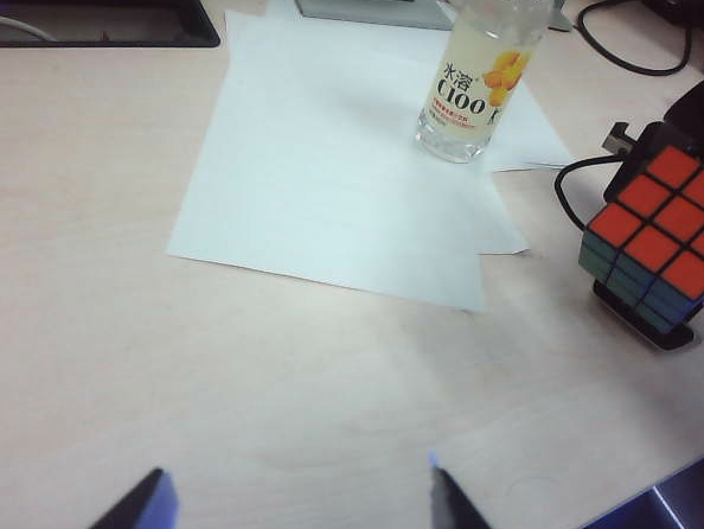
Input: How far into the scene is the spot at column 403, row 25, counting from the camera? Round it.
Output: Its depth is about 60 cm.
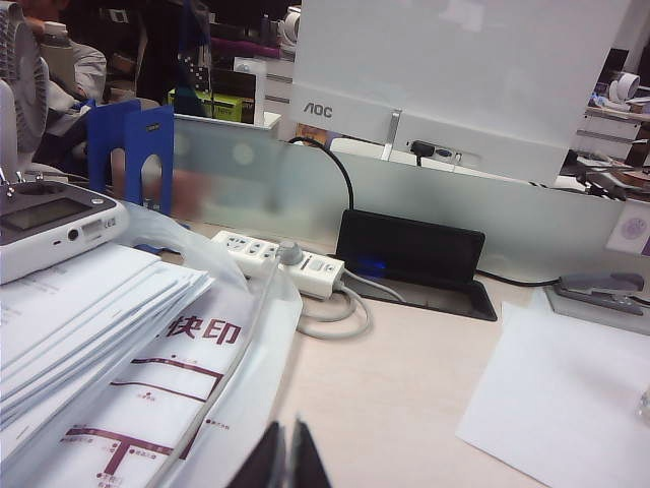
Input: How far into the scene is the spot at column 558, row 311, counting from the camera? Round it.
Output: Its depth is about 72 cm.
